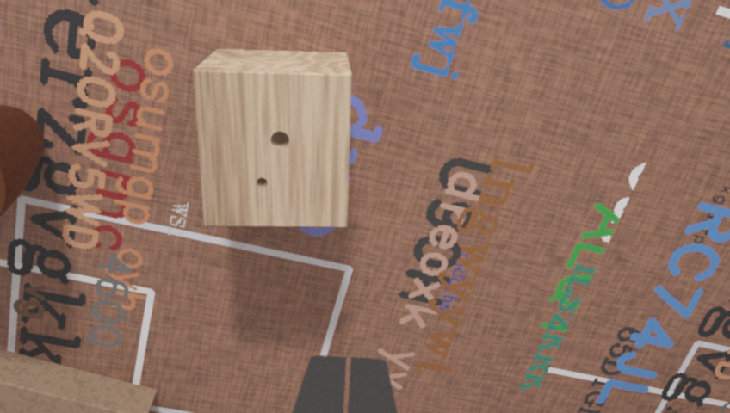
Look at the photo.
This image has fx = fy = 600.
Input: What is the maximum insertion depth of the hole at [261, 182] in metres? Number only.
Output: 0.005
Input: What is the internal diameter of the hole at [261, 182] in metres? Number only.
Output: 0.004
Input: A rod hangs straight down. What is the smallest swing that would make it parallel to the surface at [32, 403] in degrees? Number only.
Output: 90
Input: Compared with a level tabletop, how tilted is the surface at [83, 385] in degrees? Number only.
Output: 90
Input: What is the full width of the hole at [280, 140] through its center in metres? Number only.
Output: 0.007
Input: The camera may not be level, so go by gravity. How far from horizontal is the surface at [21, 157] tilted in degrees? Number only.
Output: 83
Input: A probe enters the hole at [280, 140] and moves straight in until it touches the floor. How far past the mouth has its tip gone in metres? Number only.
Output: 0.008
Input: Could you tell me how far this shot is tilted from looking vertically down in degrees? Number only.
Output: 23
